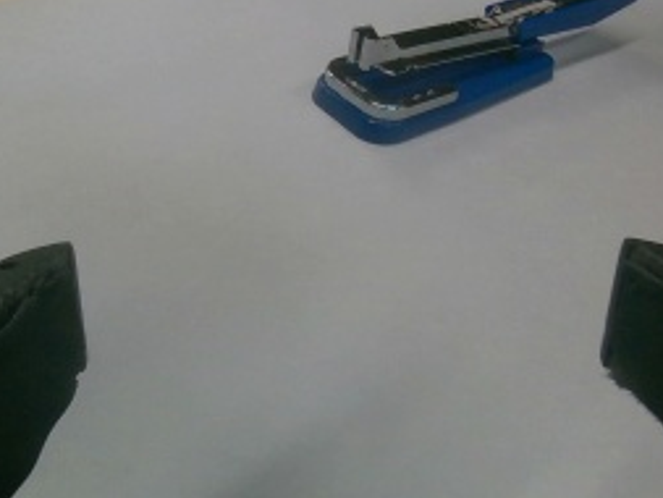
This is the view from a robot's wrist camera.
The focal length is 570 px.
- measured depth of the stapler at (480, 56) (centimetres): 28.9
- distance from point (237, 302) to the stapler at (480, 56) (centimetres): 18.6
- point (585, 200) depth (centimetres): 24.6
